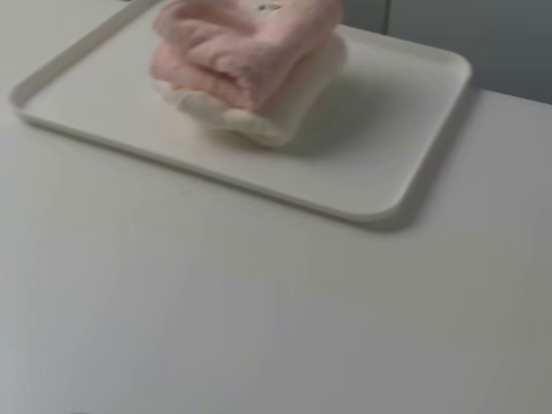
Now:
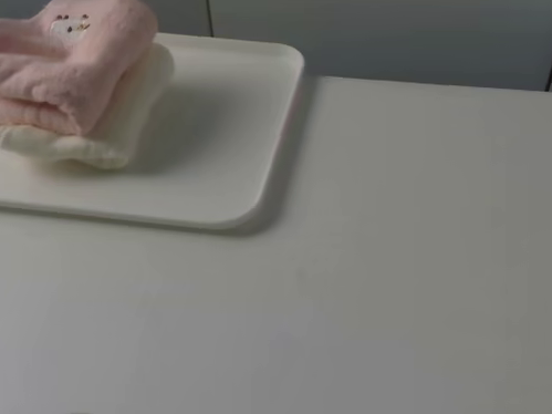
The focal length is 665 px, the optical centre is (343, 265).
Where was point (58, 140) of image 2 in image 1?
[228, 110]
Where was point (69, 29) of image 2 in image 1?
[261, 7]
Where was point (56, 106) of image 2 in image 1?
[235, 79]
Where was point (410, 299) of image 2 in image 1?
[534, 329]
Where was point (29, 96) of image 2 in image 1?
[212, 65]
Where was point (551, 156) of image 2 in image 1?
out of view
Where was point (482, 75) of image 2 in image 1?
out of view
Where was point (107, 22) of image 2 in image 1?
[295, 7]
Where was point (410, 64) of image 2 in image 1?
out of view
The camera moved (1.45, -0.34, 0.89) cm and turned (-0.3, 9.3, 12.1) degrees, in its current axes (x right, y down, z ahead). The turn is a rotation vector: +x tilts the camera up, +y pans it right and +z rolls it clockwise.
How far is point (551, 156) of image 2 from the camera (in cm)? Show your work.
Match in image 1: out of view, so can't triangulate
Depth ≈ 56.5 cm
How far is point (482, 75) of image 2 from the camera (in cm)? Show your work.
Match in image 1: out of view, so can't triangulate
Depth ≈ 71.4 cm
